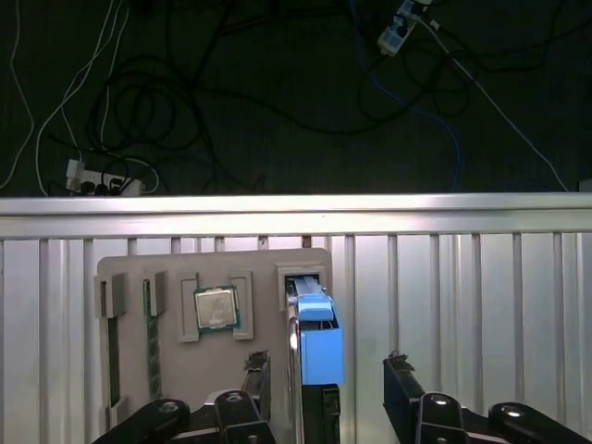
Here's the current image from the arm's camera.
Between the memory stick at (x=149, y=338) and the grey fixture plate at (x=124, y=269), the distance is 6 centimeters.
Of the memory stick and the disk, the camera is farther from the memory stick.
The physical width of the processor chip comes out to 3 centimeters.
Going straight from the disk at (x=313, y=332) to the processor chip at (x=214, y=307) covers 16 centimeters.
